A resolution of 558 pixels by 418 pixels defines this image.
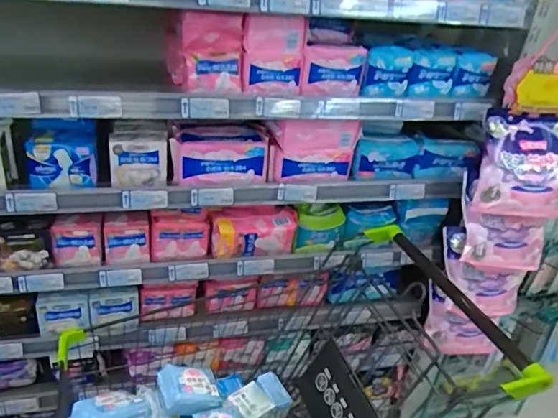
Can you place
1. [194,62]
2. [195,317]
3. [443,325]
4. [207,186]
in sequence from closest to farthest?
[194,62]
[207,186]
[195,317]
[443,325]

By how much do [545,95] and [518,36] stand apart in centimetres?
15.2

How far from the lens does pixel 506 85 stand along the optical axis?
1.028 metres

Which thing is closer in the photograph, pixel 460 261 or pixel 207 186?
pixel 207 186

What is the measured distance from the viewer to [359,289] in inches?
50.43

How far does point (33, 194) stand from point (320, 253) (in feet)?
2.207

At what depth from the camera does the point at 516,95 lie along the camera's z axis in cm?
104.6

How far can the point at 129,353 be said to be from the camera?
3.938 ft

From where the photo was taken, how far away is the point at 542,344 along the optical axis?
153.1 cm

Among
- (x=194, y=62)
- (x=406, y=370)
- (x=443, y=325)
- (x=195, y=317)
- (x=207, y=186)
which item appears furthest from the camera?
(x=406, y=370)

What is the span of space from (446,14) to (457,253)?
1.887 feet

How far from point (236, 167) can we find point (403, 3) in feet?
1.551

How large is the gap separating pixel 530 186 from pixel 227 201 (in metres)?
0.671

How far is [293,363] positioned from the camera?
129.9 centimetres

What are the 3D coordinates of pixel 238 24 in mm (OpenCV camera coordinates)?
(-78, -352, 871)

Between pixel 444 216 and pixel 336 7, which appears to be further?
pixel 444 216

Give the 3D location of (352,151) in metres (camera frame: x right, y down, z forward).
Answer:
(0.168, -0.132, 1.074)

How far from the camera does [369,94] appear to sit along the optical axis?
1.008 metres

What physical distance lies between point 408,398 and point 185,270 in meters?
0.920

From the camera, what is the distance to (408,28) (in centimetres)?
130.1

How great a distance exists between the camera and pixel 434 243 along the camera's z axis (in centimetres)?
128.1

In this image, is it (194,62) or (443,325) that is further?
(443,325)

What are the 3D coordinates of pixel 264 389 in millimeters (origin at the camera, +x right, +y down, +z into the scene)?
(-34, 422, 1075)
